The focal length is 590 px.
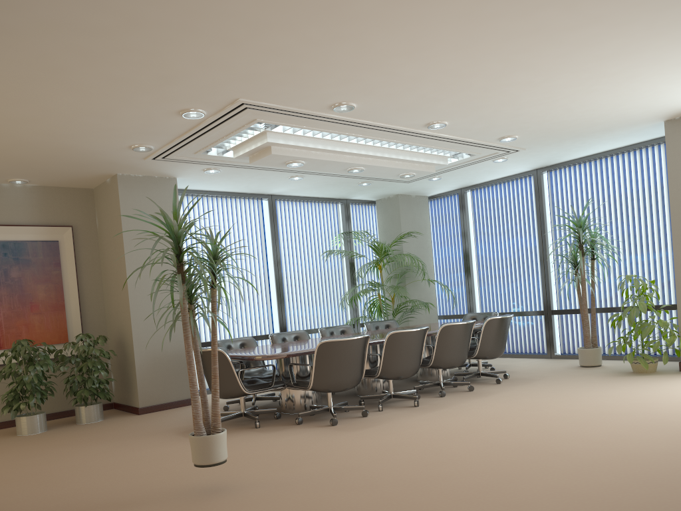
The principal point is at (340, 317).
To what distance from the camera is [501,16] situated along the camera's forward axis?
399 centimetres

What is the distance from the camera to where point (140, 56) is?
13.5 feet

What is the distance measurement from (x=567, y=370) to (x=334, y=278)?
4325mm

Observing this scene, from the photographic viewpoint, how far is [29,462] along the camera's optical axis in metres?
5.32

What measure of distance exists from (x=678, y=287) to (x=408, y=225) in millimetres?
4739

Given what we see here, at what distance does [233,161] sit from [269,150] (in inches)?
40.4

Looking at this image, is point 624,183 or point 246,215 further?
point 246,215

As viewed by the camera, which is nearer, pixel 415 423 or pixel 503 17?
pixel 503 17

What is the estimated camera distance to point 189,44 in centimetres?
399

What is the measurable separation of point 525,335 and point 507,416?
15.6ft

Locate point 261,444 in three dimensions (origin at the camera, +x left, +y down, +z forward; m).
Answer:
(0.70, 1.13, 5.22)

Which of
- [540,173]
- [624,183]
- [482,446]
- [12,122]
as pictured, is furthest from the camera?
[540,173]

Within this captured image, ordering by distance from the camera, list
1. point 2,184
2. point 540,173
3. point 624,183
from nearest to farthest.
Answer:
1. point 2,184
2. point 624,183
3. point 540,173

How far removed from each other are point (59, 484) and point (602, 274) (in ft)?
25.2

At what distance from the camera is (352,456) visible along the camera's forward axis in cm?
456

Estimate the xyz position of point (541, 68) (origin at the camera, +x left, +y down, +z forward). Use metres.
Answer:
(-1.71, -2.13, 5.01)

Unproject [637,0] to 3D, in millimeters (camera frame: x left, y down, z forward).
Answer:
(-1989, -2122, 3928)

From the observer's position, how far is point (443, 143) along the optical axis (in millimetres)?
7178

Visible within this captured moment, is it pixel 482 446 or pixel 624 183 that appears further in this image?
pixel 624 183

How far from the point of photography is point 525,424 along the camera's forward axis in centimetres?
511

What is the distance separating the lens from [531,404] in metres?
5.94

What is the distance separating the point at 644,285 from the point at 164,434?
5885 mm

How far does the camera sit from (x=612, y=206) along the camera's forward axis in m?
8.60
